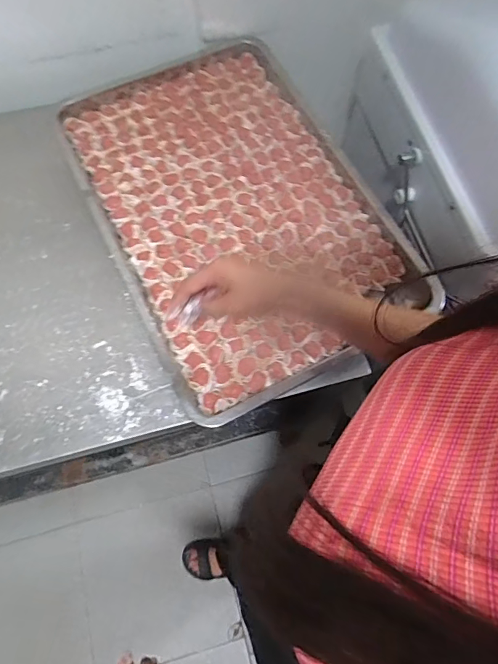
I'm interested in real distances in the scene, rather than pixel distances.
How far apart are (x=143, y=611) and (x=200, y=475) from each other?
14.92 inches

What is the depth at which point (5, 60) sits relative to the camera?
0.784 metres

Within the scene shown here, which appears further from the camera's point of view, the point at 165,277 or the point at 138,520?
the point at 138,520

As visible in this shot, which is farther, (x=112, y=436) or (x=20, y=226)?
(x=20, y=226)

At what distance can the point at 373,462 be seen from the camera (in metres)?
0.269

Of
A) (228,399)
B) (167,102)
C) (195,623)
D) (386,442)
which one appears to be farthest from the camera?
(195,623)

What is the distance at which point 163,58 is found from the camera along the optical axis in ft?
2.656

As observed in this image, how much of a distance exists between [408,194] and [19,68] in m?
0.720

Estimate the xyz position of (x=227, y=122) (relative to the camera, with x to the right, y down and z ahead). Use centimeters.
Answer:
(-3.5, -34.4, 73.5)

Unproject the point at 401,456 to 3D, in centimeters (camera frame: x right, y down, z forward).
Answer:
(8.8, 7.2, 26.0)

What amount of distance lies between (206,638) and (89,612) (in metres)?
0.325

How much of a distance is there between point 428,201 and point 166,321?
17.24 inches

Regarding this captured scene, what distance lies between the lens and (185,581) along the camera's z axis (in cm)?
123.3

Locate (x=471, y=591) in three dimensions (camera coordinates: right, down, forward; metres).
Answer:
(0.091, 0.106, 0.183)

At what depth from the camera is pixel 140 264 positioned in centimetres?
65.2

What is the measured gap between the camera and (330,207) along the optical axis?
2.247 feet

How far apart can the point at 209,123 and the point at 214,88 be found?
0.067m

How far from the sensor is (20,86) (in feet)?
2.706

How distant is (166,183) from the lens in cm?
70.0

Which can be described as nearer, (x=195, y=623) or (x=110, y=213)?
(x=110, y=213)

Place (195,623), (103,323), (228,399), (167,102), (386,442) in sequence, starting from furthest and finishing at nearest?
(195,623) > (167,102) > (103,323) > (228,399) > (386,442)

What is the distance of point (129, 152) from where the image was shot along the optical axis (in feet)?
2.375

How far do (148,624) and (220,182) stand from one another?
1.157 m
